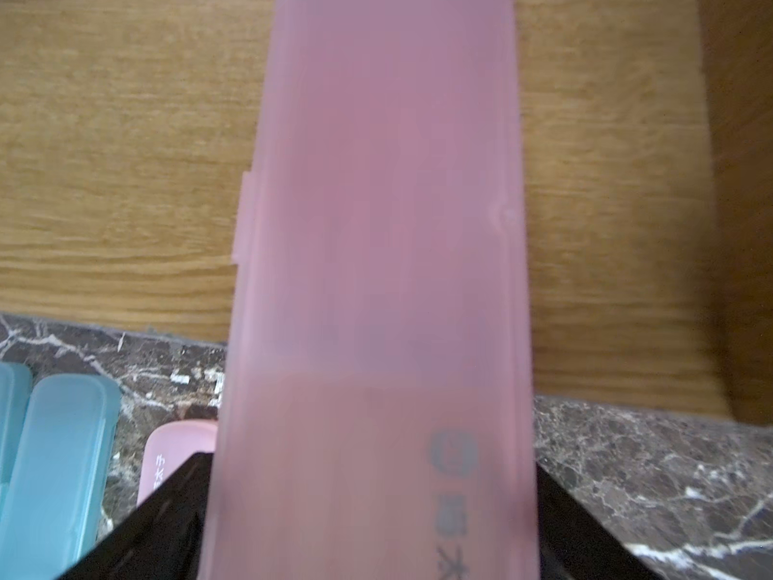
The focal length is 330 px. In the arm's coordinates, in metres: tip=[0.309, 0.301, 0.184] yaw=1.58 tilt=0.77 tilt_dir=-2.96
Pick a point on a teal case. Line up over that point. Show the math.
Teal case: pixel (46, 532)
Going straight down, the gripper lands at: (351, 476)
Offset right in the picture ≈ -0.267 m
Offset up in the picture ≈ -0.079 m
Picture right, in the arm's axes = (cos(yaw), sin(yaw)) = (cos(1.58), sin(1.58)) = (-0.009, 1.000)
Picture up, in the arm's axes = (-sin(yaw), cos(yaw)) = (-1.000, -0.009)
Move = offset right × picture right + offset up × picture up = -0.267 × (-0.009, 1.000) + (-0.079) × (-1.000, -0.009) = (0.081, -0.266) m
Goal = tip + move = (0.309, 0.301) + (0.081, -0.266) = (0.390, 0.035) m
Length of the move = √(0.081² + (-0.266)²) = 0.278 m
Lined up to begin with (within 0.02 m)? 0.278 ≥ 0.02, so no
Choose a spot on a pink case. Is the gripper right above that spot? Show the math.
Pink case: pixel (178, 440)
Going straight down, the gripper lands at: (351, 476)
Offset right in the picture ≈ -0.161 m
Offset up in the picture ≈ -0.012 m (as if seen from straight overhead; perspective puts the point's pixel above the landing spot)
Picture right, in the arm's axes = (cos(yaw), sin(yaw)) = (cos(1.58), sin(1.58)) = (-0.009, 1.000)
Picture up, in the arm's axes = (-sin(yaw), cos(yaw)) = (-1.000, -0.009)
Move = offset right × picture right + offset up × picture up = -0.161 × (-0.009, 1.000) + (-0.012) × (-1.000, -0.009) = (0.013, -0.161) m
Goal = tip + move = (0.309, 0.301) + (0.013, -0.161) = (0.322, 0.140) m
Length of the move = √(0.013² + (-0.161)²) = 0.162 m
Lined up (within 0.02 m)? 0.162 ≥ 0.02, so no
